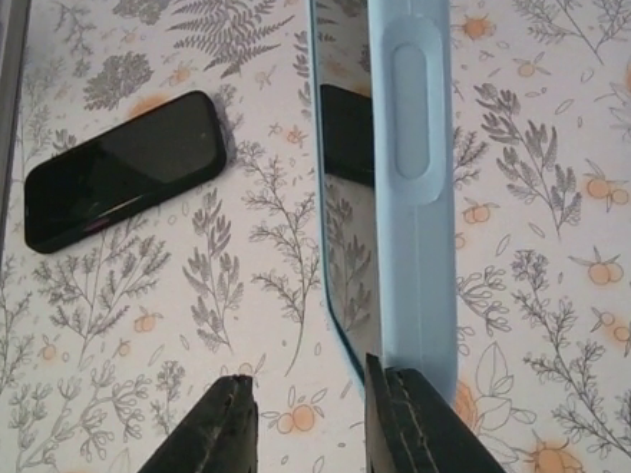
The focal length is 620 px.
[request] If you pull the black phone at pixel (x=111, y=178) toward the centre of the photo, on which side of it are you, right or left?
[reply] right
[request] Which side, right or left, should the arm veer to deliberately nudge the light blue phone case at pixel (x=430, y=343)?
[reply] right
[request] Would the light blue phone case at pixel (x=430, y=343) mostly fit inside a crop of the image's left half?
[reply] no
